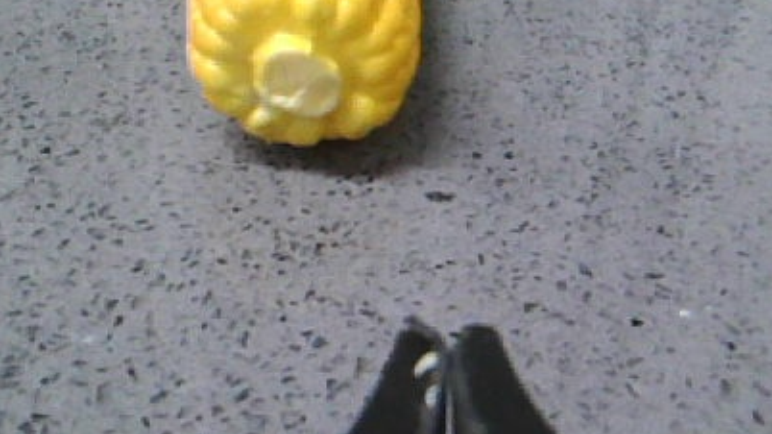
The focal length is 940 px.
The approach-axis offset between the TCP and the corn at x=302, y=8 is 8 cm.
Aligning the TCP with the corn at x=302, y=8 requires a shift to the left.
